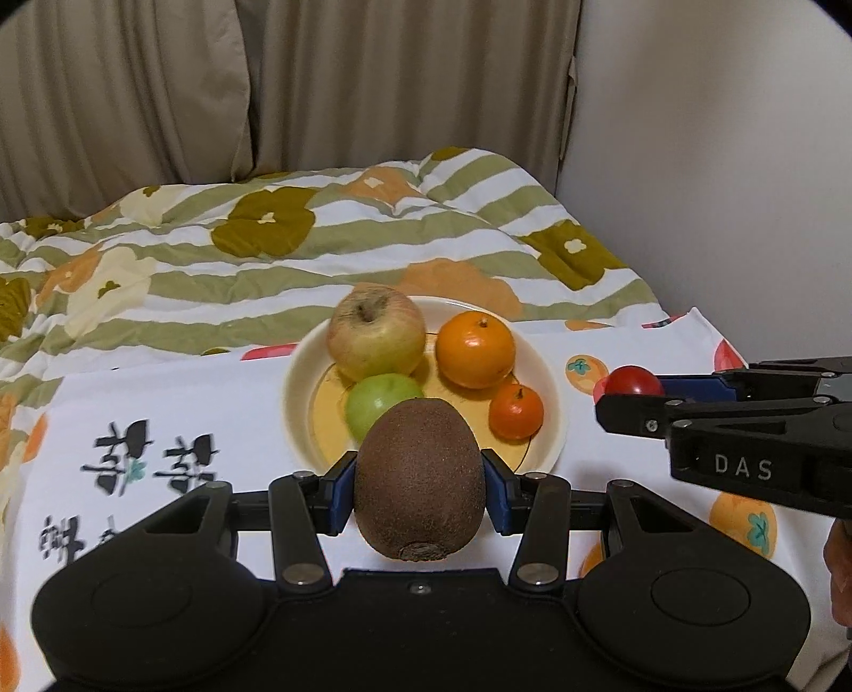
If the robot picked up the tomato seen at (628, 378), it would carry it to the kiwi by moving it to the left in the frame.
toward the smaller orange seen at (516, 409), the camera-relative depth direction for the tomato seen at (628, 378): farther
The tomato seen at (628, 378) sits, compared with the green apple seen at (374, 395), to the right in the photo.
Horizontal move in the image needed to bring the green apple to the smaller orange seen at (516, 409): right.
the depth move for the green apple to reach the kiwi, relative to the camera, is closer
